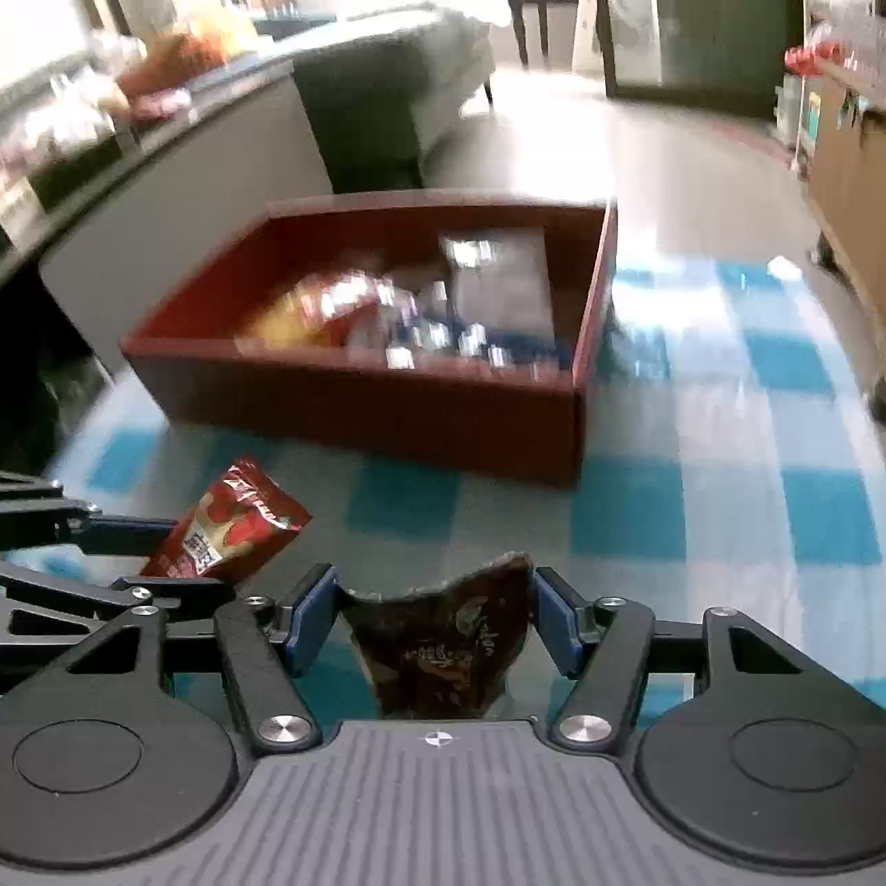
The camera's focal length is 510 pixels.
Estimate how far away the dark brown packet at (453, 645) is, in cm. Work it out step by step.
Real span ≈ 4.5 cm
Edge pixels: (363, 666), (528, 628)
Apparent span = √((528 − 363)² + (666 − 628)²) = 169 px
Distance = focal length × real span / apparent span = 510 × 4.5 / 169 = 13.6 cm
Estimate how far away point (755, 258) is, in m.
0.739
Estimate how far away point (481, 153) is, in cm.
119.1
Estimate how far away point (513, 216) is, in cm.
31.2
